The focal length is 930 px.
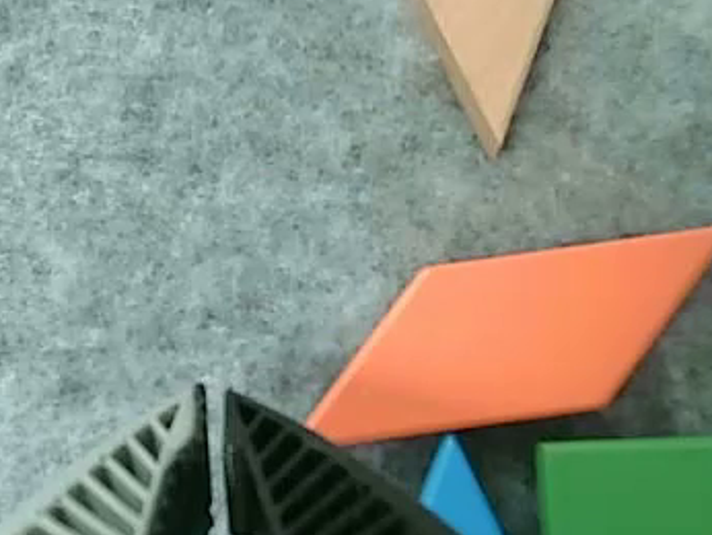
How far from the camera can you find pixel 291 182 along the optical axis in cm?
15.7

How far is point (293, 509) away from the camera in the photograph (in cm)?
10.2

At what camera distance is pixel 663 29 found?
0.16 m

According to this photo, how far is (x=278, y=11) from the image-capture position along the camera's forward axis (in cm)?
16.3

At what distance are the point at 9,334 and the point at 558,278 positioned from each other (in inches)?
3.55

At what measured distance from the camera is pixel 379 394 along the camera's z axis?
0.14 metres

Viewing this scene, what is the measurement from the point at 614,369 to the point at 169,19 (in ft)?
0.31

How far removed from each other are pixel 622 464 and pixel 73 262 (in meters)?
0.09

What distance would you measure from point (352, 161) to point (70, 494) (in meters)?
0.08

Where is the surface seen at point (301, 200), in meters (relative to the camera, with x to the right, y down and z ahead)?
(-0.009, -0.011, 0.156)

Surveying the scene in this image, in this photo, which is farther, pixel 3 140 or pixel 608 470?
pixel 3 140

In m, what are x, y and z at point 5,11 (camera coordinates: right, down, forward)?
(-0.063, -0.046, 0.165)

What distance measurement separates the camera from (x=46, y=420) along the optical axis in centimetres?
14.9

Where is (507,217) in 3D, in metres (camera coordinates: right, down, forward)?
(0.025, -0.008, 0.154)

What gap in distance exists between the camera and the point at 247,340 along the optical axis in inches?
5.93

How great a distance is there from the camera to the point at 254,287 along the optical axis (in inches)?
6.01

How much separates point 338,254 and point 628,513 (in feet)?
0.20

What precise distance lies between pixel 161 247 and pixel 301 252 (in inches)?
0.93

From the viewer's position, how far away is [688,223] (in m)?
0.15
